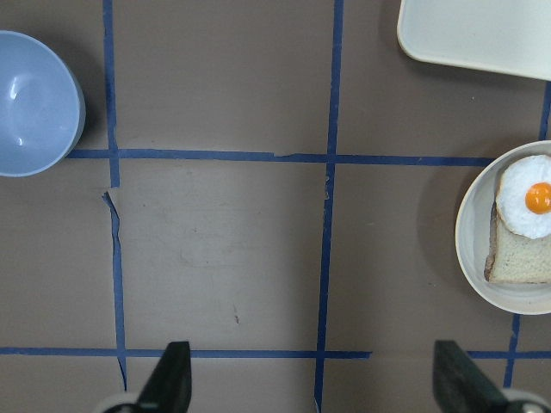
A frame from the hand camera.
**If the hand keeps moving straight where it points, how far until the fingertips are level with the fried egg at (523, 200) (mm)?**
282

**Could you work out how far sideways the hand has to go to line up with the fried egg at (523, 200) (mm)?**
right by 253

